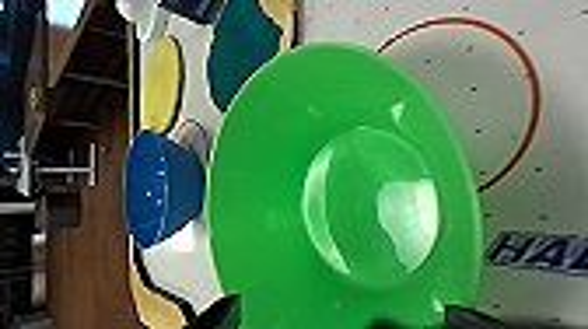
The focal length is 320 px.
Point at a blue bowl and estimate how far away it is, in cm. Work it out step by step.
Location: (173, 187)
Edge pixels: (166, 141), (166, 236)
Size in the image = 236 - 141 = 95 px
True size ~ 11.2 cm
Distance from the camera = focal length * true size / size in the image = 320 * 11.2 / 95 = 37.7 cm
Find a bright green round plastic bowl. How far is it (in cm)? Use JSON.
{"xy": [344, 208], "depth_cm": 23.6}
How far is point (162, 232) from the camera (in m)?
0.371
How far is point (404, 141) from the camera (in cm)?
20.1
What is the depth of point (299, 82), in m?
0.197
